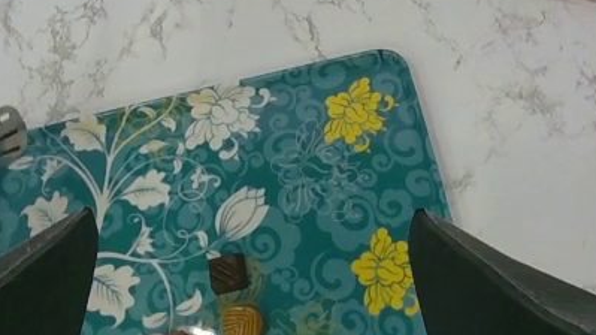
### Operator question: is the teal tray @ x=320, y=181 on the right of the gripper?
yes

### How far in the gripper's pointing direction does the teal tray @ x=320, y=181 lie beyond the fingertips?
193 millimetres

